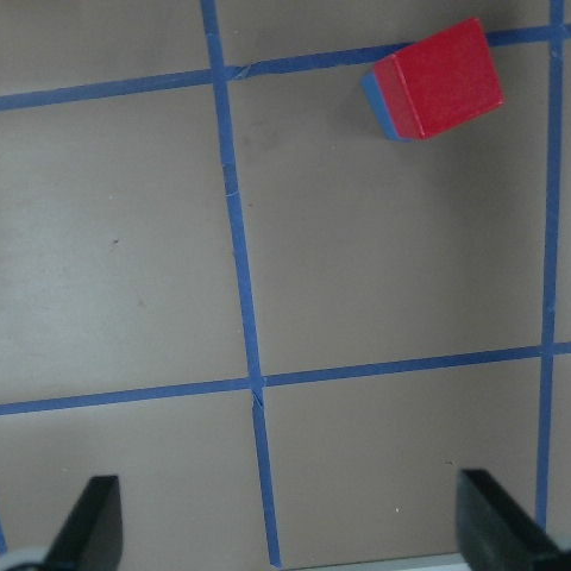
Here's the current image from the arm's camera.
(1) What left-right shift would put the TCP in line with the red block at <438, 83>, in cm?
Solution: Around 9.6 centimetres to the right.
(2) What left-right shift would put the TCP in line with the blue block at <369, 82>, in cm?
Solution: Around 7.0 centimetres to the right.
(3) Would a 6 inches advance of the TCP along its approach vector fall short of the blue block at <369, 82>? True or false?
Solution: True
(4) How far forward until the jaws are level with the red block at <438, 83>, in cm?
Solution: The red block at <438, 83>: 16.9 centimetres.
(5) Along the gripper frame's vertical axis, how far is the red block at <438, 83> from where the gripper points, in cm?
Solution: You'd move 15.6 centimetres up.
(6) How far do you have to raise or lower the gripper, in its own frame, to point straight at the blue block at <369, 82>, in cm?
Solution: Go 17.2 centimetres up.
